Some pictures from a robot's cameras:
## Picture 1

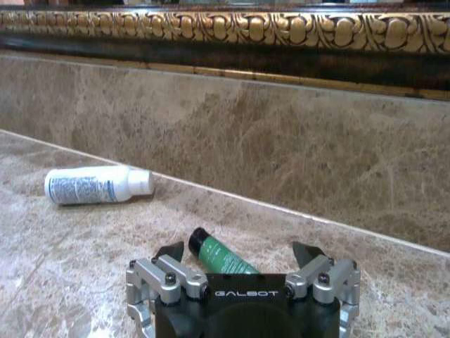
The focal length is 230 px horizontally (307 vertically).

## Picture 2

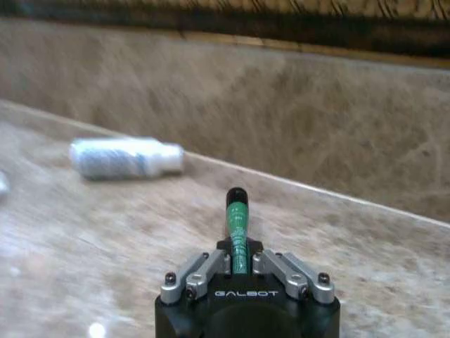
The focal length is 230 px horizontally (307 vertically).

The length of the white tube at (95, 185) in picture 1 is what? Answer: It measures roughly 14.1 cm.
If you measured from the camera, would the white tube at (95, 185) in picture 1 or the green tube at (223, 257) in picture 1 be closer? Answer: The nearer one is the green tube.
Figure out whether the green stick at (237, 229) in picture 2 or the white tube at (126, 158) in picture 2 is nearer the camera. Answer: The green stick, it seems.
